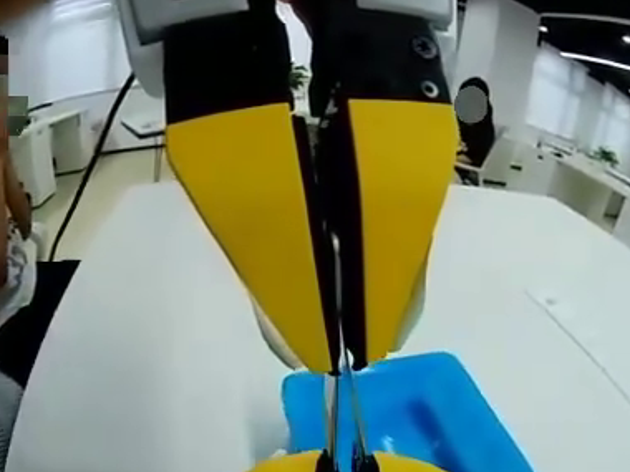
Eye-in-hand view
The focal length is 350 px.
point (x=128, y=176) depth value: 314.8 centimeters
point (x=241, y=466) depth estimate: 18.3 centimeters
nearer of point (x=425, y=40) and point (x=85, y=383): point (x=425, y=40)
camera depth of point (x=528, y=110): 395.6 centimeters
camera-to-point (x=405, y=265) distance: 5.9 centimeters
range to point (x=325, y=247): 6.2 centimeters
